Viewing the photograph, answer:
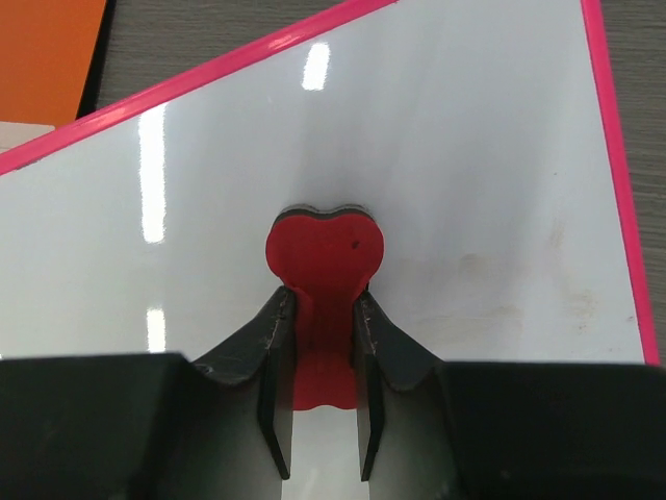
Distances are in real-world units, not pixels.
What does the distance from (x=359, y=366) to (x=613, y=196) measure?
0.116m

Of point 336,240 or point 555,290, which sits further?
point 555,290

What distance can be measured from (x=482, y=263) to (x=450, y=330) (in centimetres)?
3.0

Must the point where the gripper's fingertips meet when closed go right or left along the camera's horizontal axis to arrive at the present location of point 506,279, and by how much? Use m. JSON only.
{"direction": "right", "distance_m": 0.071}

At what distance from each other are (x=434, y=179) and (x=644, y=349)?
116mm

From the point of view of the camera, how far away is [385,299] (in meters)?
0.159

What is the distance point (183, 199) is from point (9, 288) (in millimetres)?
70

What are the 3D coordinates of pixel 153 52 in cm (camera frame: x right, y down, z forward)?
(-13.7, -14.9, 30.6)

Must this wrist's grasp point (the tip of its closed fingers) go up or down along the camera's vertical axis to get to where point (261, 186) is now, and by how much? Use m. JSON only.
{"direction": "up", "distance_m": 0.040}

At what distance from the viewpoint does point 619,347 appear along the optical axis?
0.166 m

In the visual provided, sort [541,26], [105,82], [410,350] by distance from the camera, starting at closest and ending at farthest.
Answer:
1. [410,350]
2. [541,26]
3. [105,82]

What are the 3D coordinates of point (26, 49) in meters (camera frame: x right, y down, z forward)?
(-0.239, -0.155, 0.313)

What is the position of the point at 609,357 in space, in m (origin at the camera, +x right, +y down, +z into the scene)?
(0.113, 0.045, 0.166)

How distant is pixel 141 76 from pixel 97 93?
38 millimetres

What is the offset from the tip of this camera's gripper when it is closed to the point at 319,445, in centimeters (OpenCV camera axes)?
(-0.3, 6.4, 2.1)

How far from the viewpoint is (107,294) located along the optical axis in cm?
14.6

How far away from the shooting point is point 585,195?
15.0 centimetres

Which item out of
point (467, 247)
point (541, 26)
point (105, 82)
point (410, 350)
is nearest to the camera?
point (410, 350)

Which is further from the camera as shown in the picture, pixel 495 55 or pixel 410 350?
pixel 495 55

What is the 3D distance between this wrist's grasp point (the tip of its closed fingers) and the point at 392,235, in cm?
3.4

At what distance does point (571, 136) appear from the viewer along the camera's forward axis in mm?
142

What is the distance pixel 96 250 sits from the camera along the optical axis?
0.141 meters

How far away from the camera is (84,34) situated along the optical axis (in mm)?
306

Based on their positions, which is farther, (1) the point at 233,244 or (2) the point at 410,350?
(1) the point at 233,244

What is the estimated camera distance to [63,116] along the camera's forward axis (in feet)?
0.995

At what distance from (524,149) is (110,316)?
16.1 centimetres

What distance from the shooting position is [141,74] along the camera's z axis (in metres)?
0.306
